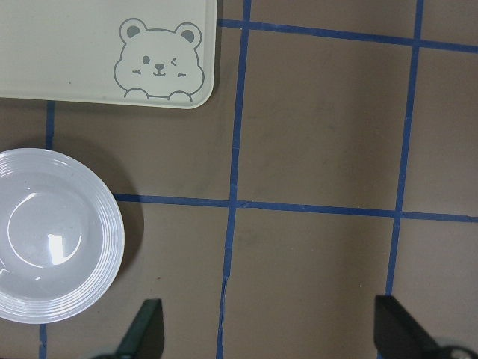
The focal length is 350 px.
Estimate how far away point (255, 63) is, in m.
0.464
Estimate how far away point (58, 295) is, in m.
0.450
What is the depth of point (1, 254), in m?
0.452
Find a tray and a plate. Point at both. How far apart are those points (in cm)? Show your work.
Tray: at (143, 52), depth ≈ 44.9 cm
Plate: at (62, 231), depth ≈ 45.9 cm
Difference across the image ≈ 25.8 cm
Depth difference = 45.9 − 44.9 = 1.0 cm
Distance = √(difference across the image² + depth difference²) = √(25.8² + 1.0²) = 25.8 cm
